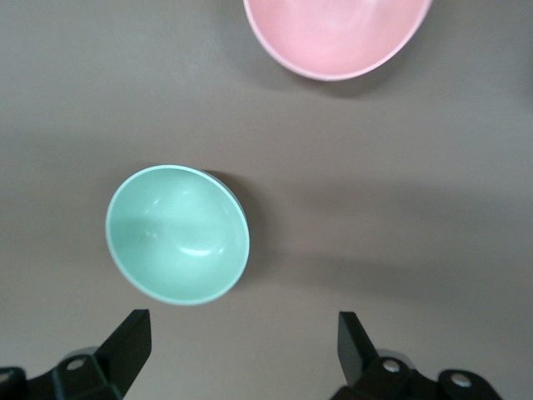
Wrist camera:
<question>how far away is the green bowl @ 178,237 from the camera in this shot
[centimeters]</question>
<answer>35 cm.</answer>
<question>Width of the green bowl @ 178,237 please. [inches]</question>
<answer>5 in.</answer>
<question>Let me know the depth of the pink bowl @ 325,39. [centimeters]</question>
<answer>27 cm.</answer>
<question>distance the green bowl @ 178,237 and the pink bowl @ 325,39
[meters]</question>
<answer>0.24 m.</answer>
